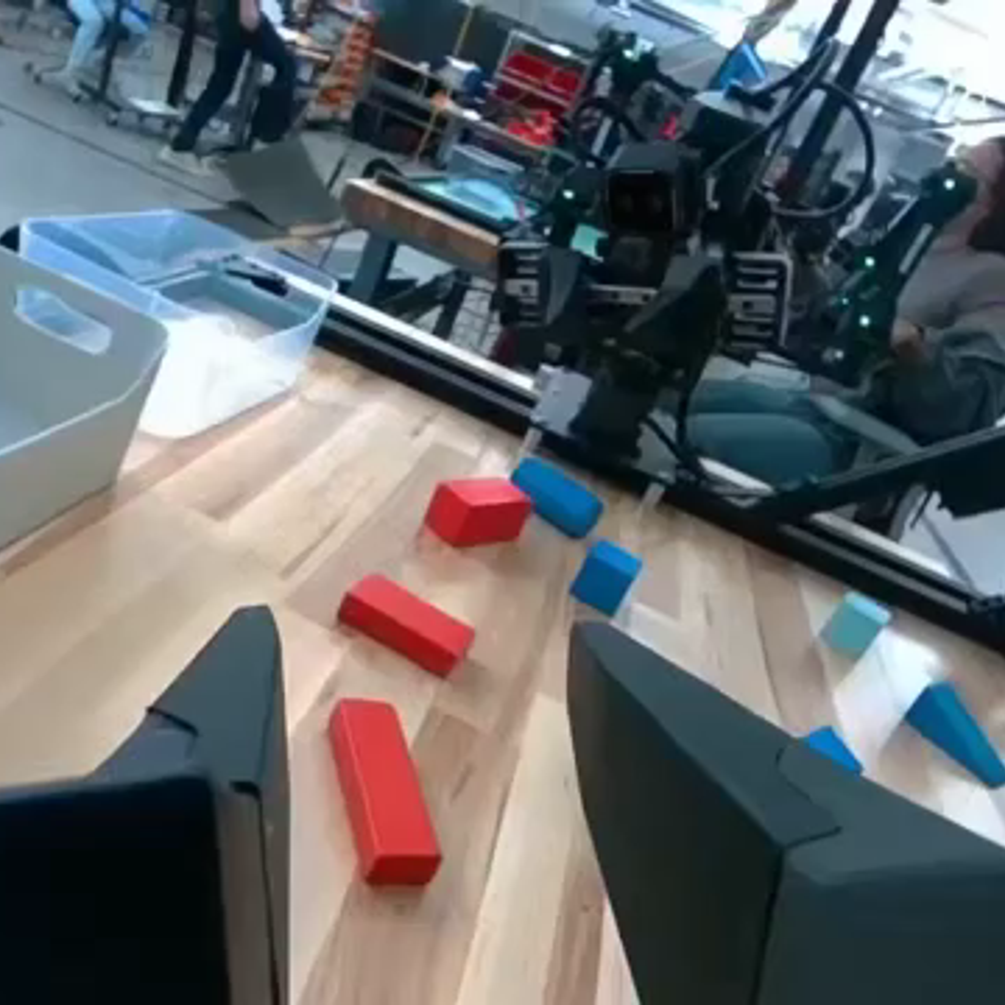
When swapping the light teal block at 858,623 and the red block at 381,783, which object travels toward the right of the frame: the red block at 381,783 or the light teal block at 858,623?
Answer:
the red block
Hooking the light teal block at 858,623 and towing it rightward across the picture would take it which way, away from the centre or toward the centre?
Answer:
away from the centre
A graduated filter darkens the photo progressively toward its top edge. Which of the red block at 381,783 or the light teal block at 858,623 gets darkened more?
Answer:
the light teal block
